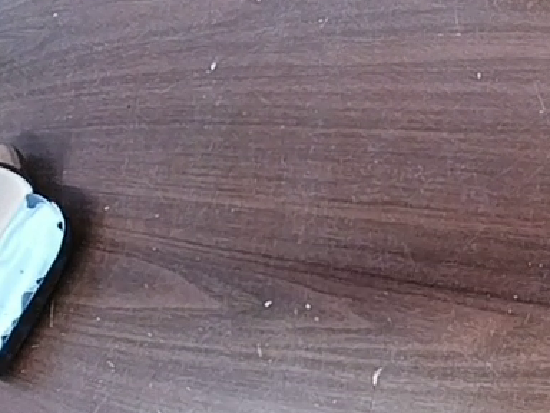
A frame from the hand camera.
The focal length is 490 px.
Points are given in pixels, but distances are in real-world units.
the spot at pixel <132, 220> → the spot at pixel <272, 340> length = 118 mm
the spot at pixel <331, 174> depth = 251 mm
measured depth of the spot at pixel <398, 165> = 238 mm
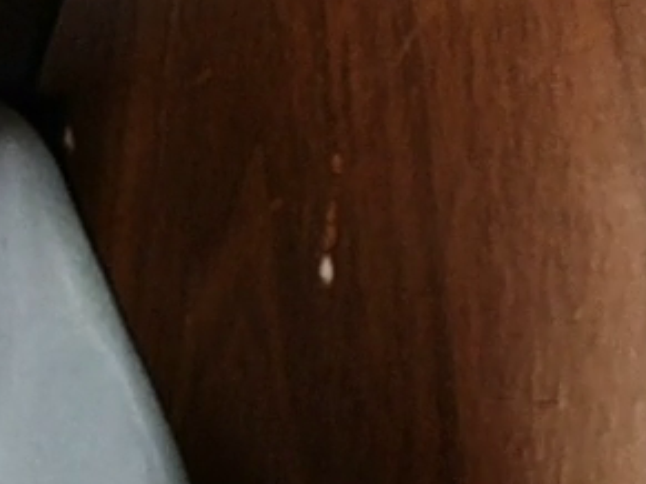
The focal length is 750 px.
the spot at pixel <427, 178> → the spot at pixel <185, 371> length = 46 mm
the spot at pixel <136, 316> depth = 115 mm
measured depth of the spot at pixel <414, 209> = 103 mm
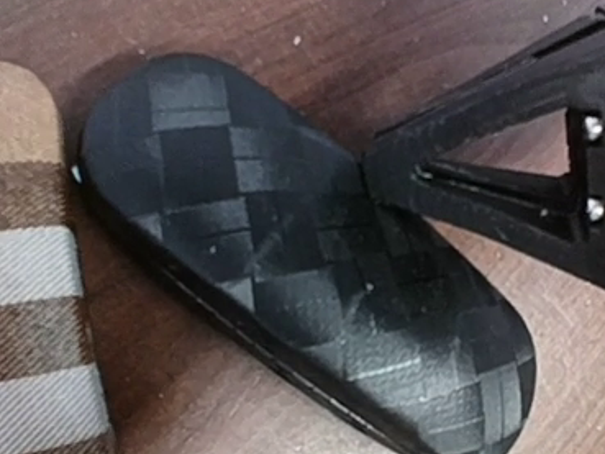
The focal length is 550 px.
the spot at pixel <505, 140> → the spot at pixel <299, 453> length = 145 mm
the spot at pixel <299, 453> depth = 165 mm
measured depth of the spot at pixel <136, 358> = 157 mm
